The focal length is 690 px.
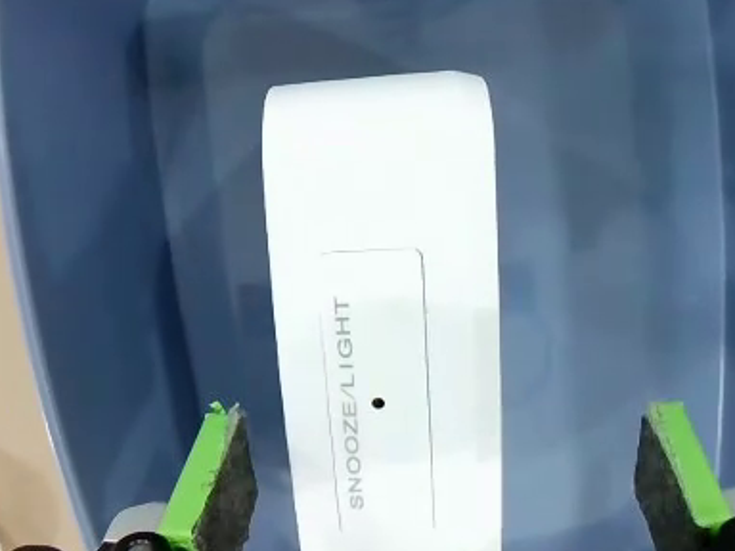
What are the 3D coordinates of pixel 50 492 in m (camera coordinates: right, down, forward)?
(-0.122, 0.084, 0.240)

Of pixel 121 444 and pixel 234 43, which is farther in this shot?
pixel 234 43

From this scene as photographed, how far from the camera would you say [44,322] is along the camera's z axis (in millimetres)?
132

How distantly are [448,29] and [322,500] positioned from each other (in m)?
0.140

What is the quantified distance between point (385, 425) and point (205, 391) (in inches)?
3.78

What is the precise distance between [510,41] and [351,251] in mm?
104

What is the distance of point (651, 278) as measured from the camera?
21.7 centimetres

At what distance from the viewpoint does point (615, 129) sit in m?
0.207

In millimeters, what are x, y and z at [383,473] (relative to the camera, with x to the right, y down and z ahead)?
(3, 43, 147)

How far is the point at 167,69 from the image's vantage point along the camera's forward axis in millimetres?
201

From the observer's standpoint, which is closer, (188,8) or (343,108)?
(343,108)

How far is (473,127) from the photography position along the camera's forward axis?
13.6cm

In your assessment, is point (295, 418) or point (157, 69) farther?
point (157, 69)

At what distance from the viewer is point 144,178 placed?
0.640ft

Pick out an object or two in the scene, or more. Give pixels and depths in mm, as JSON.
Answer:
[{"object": "thinly outlined rectangular button panel", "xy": [379, 387], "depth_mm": 143}, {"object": "basket", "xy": [52, 144], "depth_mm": 141}]

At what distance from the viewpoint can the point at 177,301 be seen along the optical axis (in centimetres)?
21.5

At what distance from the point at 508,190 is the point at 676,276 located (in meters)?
0.065

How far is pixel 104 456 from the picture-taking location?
15.1cm
